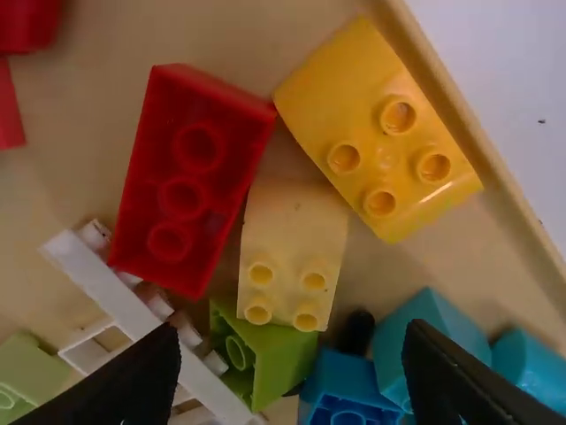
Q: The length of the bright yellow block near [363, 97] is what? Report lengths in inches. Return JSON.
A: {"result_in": 2.3}
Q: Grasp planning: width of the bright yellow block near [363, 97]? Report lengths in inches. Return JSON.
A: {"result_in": 1.2}
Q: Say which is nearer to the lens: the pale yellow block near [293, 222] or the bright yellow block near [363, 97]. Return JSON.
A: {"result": "bright yellow block"}
